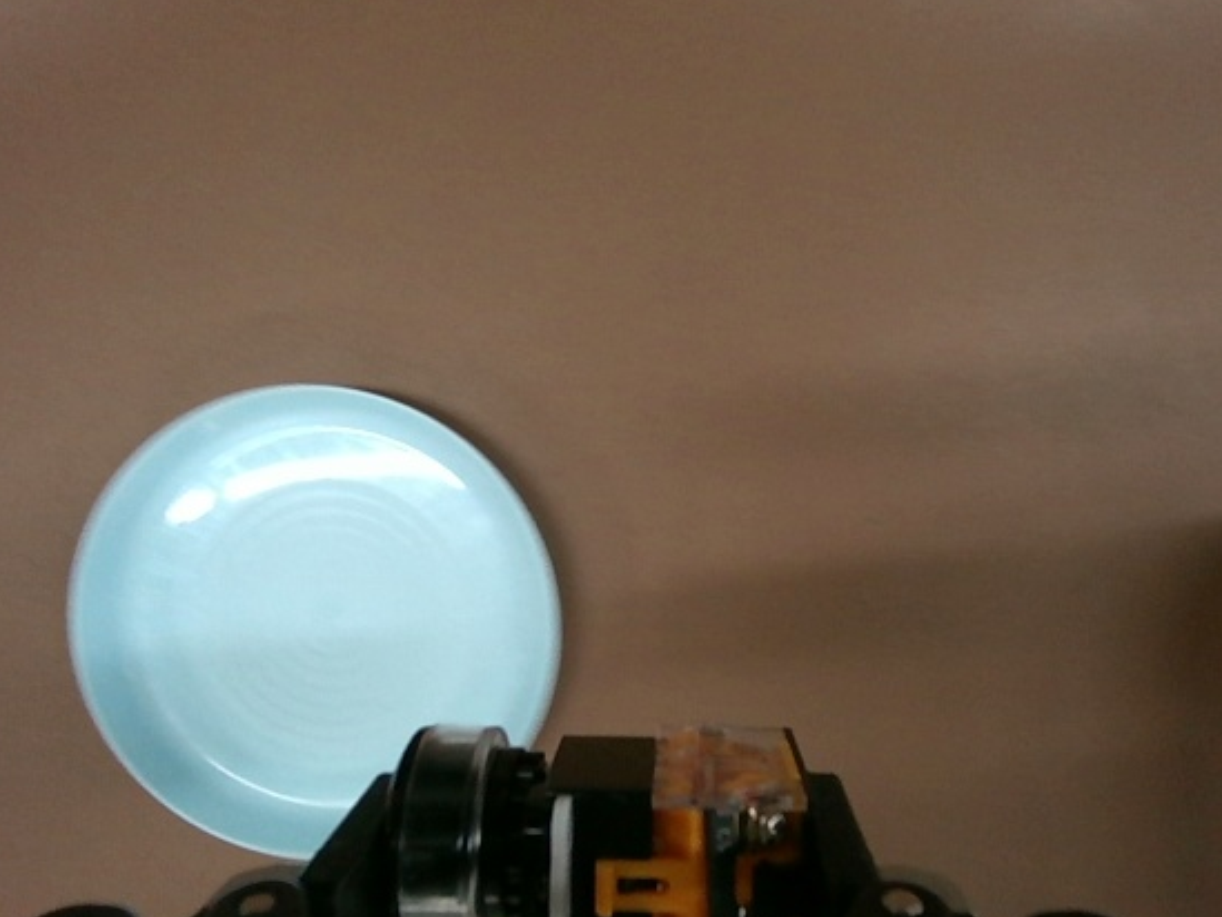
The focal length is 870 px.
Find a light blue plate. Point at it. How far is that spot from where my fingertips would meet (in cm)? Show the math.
Where the fingertips would meet: at (605, 838), depth ≈ 16.4 cm
Light blue plate: at (308, 582), depth ≈ 34.1 cm
Forward = object depth - fingertip depth = 34.1 - 16.4 = 17.7 cm
Right of the fingertips ≈ -12.9 cm
Down from the fingertips ≈ -3.5 cm
Total distance = sqrt(forward^2 + right^2 + down^2) = sqrt(17.7^2 + (-12.9)^2 + (-3.5)^2) = 22.2 cm
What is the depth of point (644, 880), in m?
0.130
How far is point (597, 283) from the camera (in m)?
0.339
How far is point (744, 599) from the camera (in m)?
0.352
